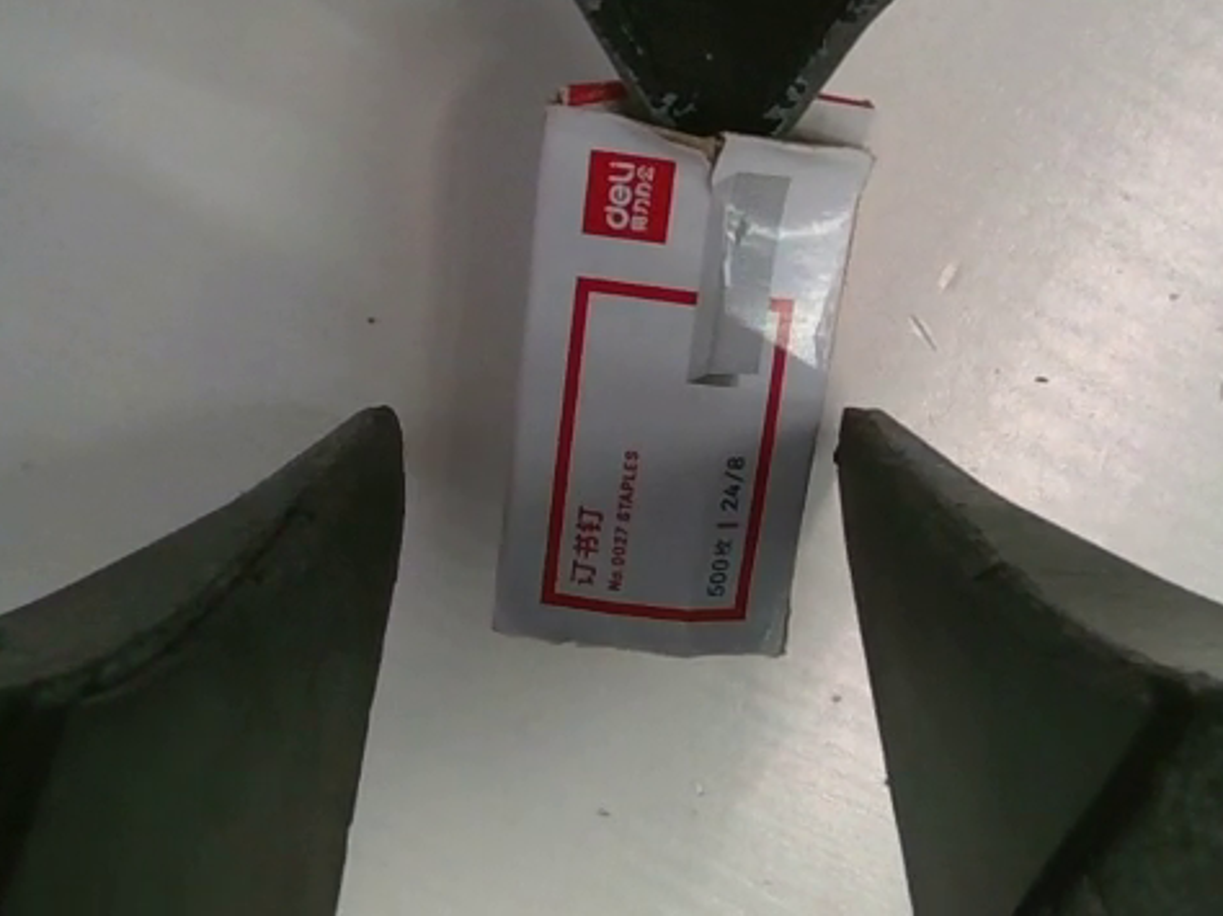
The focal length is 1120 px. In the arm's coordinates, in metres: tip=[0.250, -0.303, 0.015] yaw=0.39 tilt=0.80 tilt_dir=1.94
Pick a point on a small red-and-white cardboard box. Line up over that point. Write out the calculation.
Small red-and-white cardboard box: pixel (692, 225)
Going straight down, the gripper lands at: (620, 435)
Offset right in the image ≈ 0.009 m
Offset up in the image ≈ 0.029 m
Image right, in the arm's axes = (cos(yaw), sin(yaw)) = (cos(0.39), sin(0.39)) = (0.925, 0.380)
Image up, in the arm's axes = (-sin(yaw), cos(yaw)) = (-0.380, 0.925)
Move = offset right · image right + offset up · image up = 0.009 · (0.925, 0.380) + 0.029 · (-0.380, 0.925) = (-0.003, 0.030) m
New position = tip + move = (0.250, -0.303) + (-0.003, 0.030) = (0.247, -0.273) m
Length of the move = √((-0.003)² + 0.030²) = 0.030 m
Lined up to begin with (within 0.02 m)? 0.030 ≥ 0.02, so no
